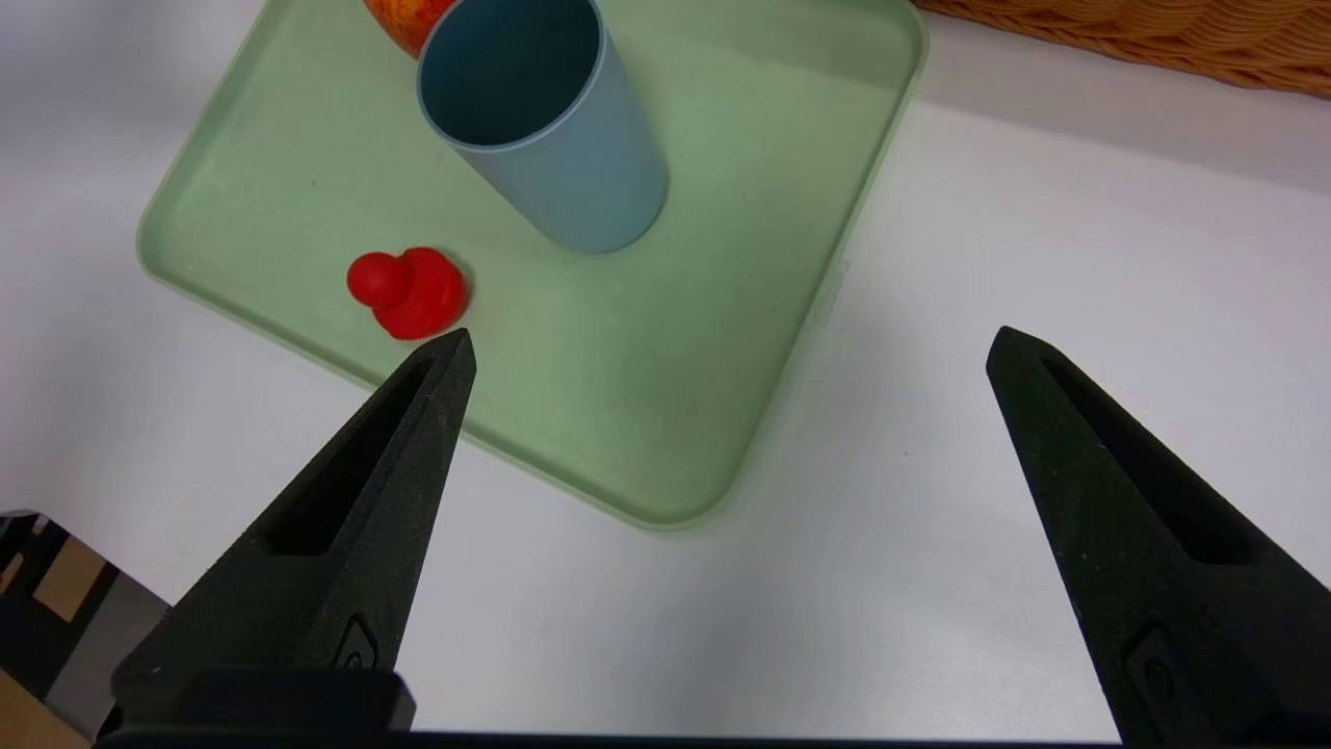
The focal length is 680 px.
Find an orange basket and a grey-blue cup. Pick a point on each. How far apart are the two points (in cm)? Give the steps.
Orange basket: at (1254, 43), depth ≈ 25.0 cm
Grey-blue cup: at (524, 89), depth ≈ 28.3 cm
Gap in the image plane ≈ 28.0 cm
Depth gap = 28.3 - 25.0 = 3.3 cm
Straight-line distance = √(gap in the image plane² + depth gap²) = √(28.0² + 3.3²) = 28.2 cm
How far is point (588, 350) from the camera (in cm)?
31.5
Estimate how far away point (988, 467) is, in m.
0.27
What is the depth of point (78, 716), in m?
0.45
